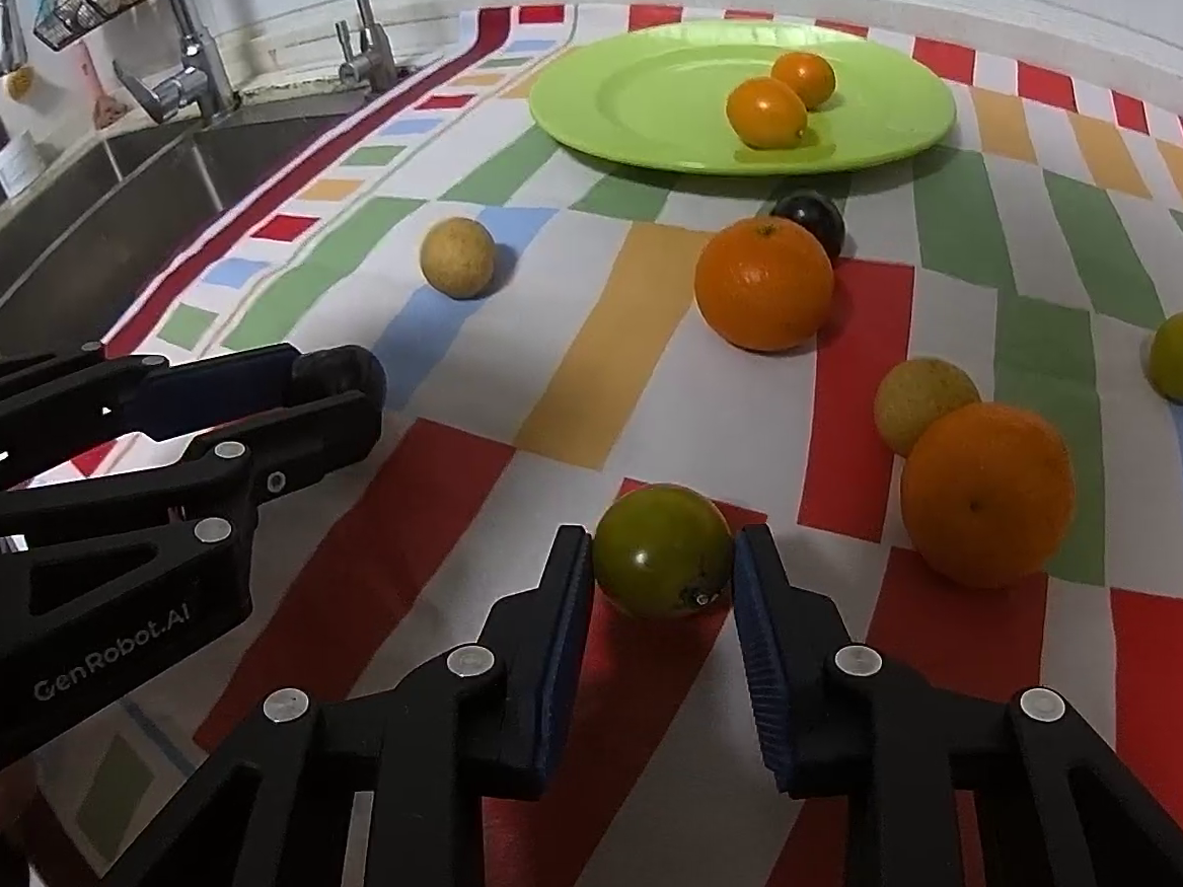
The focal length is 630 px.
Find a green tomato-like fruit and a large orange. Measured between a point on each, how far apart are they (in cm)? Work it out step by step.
Green tomato-like fruit: at (661, 549), depth ≈ 10.9 cm
Large orange: at (987, 486), depth ≈ 11.1 cm
Offset in the image plane ≈ 6.5 cm
Depth offset = 11.1 − 10.9 = 0.2 cm
Total distance = √(offset in the image plane² + depth offset²) = √(6.5² + 0.2²) = 6.5 cm
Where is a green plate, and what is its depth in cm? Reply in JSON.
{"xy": [644, 97], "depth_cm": 30.9}
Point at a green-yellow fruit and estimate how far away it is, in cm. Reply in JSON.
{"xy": [926, 389], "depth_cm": 14.1}
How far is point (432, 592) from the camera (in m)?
0.136
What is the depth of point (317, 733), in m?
0.059
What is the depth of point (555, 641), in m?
0.082
